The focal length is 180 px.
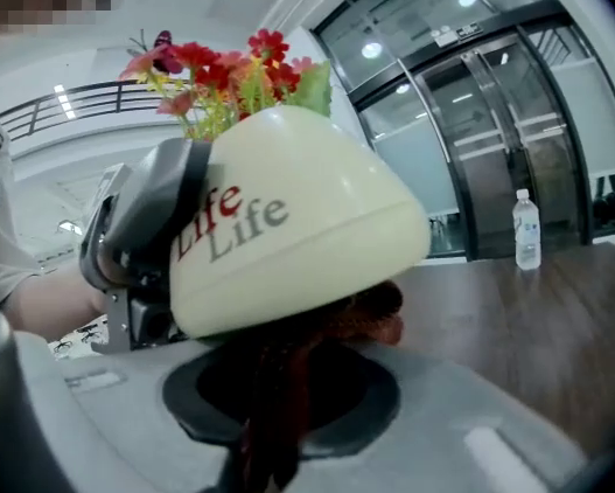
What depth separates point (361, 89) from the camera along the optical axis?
6.384 ft

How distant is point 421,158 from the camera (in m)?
1.902

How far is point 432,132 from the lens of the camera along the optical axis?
1695mm

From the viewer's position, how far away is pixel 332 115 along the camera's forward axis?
2169 millimetres

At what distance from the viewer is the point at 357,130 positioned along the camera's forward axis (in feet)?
6.921

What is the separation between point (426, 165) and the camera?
189.4 cm

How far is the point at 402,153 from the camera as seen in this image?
2.057m

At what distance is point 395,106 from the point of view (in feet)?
6.130

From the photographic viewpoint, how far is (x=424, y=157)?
74.04 inches
